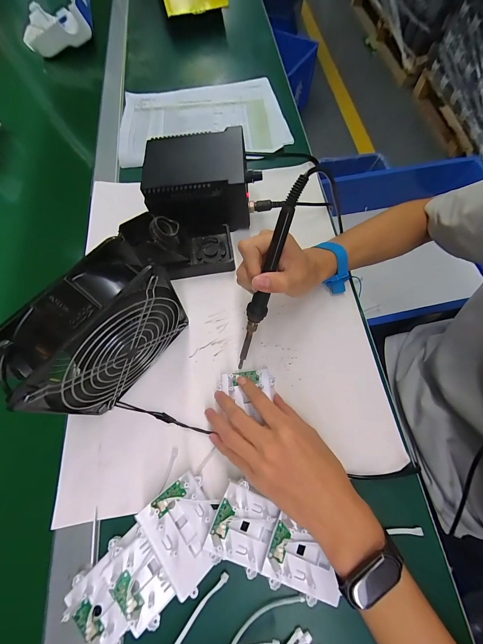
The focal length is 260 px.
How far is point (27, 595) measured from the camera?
1.815 ft

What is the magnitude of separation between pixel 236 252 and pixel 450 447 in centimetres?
44.8

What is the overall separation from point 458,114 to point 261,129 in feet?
4.141

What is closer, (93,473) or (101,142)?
(93,473)

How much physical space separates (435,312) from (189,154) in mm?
532

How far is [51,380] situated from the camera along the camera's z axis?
0.674 ft

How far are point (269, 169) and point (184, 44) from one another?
45.1 cm

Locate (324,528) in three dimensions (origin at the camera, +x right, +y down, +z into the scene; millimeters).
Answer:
(71, 172, 216)

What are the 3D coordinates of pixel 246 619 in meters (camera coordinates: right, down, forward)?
(0.006, 0.277, 0.246)

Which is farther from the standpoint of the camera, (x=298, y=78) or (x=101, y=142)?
(x=298, y=78)

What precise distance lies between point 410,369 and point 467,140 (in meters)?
1.256

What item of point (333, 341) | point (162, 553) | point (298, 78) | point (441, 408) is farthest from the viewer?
point (298, 78)

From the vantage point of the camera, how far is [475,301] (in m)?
0.316

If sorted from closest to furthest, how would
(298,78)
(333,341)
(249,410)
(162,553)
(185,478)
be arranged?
(162,553)
(185,478)
(249,410)
(333,341)
(298,78)

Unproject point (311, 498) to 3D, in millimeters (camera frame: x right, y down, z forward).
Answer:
(61, 152, 224)

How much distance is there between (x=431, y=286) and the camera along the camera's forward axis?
2.059ft

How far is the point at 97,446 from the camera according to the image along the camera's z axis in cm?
31.1

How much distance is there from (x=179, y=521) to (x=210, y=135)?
0.473 m

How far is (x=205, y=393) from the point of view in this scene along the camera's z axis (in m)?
0.326

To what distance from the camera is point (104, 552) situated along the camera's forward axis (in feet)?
0.873

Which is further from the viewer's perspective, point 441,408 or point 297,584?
point 441,408

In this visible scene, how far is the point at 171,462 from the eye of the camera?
0.295 metres

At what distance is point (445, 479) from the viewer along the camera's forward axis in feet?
1.299
